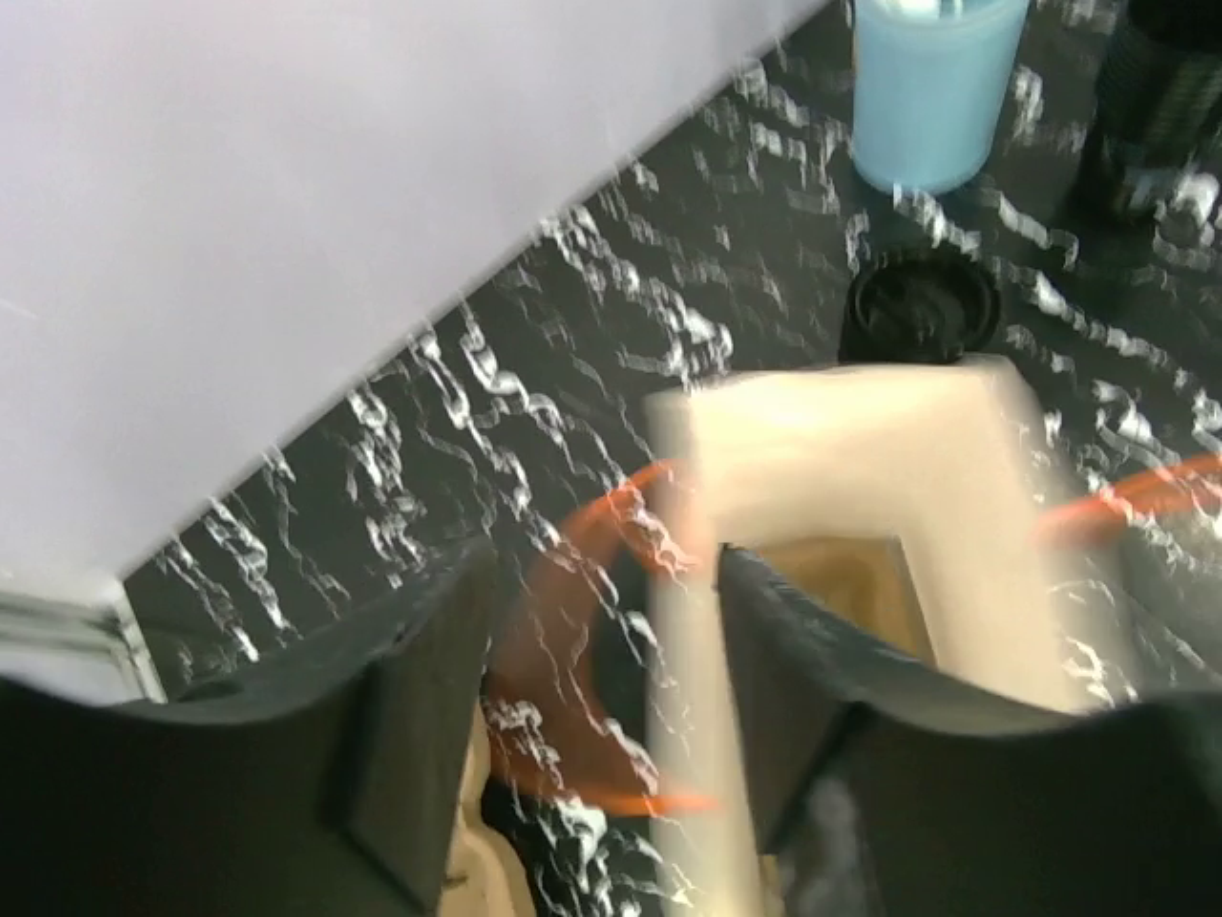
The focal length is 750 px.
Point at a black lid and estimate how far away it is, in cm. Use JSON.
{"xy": [923, 306], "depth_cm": 47.2}
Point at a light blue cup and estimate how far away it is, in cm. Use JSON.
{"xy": [930, 86], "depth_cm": 49.4}
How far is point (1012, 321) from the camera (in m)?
0.527
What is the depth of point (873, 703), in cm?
7.3
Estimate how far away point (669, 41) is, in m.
0.607
